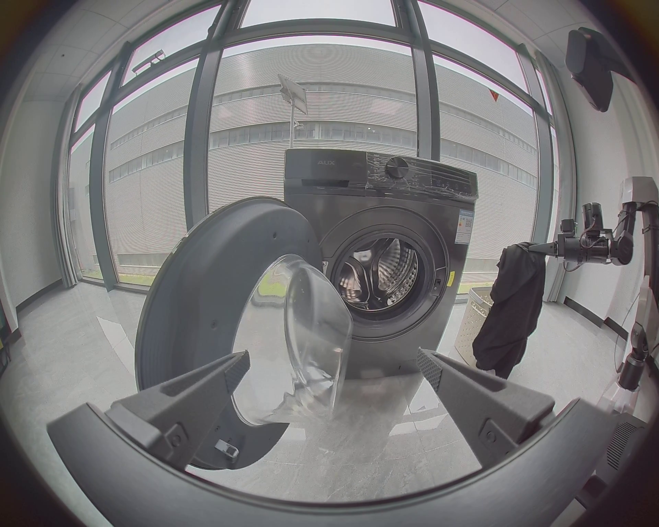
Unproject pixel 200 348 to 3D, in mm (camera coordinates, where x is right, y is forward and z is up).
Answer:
(-109, 122, -72)

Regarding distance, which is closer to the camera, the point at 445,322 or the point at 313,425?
the point at 313,425

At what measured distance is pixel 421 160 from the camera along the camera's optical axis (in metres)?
0.422

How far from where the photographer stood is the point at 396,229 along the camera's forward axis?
48.9 centimetres

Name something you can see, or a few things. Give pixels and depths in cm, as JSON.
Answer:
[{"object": "open door", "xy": [234, 321], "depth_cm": 16.0}]

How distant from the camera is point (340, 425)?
487 millimetres

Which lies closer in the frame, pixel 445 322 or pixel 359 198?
pixel 359 198

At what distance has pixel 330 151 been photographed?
16.34 inches

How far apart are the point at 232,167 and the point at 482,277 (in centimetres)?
214.4

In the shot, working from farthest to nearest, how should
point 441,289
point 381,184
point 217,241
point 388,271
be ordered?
point 388,271 > point 441,289 > point 381,184 > point 217,241

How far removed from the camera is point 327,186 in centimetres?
43.9

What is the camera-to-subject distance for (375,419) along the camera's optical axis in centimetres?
50.4

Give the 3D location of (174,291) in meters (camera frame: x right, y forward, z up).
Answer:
(-0.119, 0.110, -0.021)

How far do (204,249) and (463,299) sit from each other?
172.3 centimetres

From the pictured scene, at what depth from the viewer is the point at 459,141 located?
903 millimetres

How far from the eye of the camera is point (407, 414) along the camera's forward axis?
0.507 metres

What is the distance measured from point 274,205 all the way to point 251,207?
4.7cm

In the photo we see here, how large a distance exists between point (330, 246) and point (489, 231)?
1474mm
